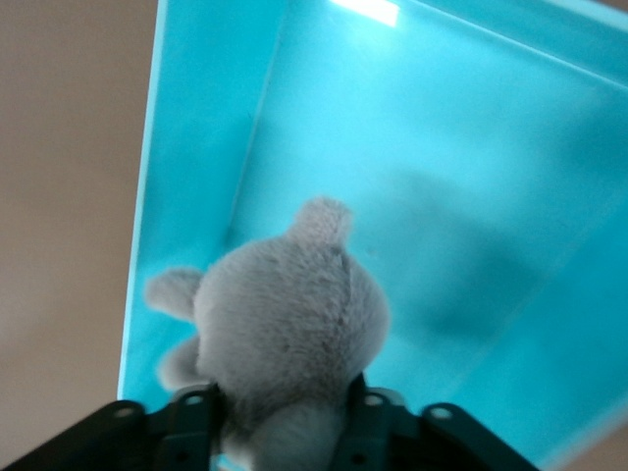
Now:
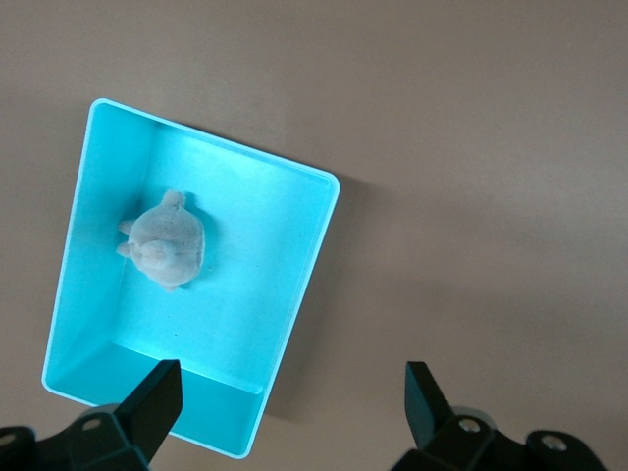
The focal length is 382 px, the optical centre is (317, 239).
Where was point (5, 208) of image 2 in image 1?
[54, 120]
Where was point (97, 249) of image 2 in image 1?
[191, 217]
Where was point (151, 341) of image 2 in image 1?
hidden
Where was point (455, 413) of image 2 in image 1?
on the gripper
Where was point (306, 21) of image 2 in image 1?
out of view
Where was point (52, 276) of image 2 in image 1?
[127, 227]
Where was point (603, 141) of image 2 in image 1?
out of view
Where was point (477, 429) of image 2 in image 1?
on the gripper
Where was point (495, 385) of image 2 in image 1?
out of view
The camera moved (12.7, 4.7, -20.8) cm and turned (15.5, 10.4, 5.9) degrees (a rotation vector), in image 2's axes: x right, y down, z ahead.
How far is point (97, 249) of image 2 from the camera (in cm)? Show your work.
In image 1: (191, 217)
Lens distortion: small
Without the rotation = (191, 217) rotated by (-15.5, -10.4, -5.9) degrees = (107, 343)
Disparity in y = 343 - 249 = 94 px
Pixels from centre = 343 - 239 = 104 px
Depth = (focal length × move down - pixels from centre × move ahead) / disparity = (382 × 4.7 - 104 × (-20.8)) / 94 = (1795.4 - (-2163.2)) / 94 = 3958.6 / 94 = 42.1 cm
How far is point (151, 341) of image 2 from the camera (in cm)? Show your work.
In image 1: hidden, so can't triangulate
Depth ≈ 50.4 cm
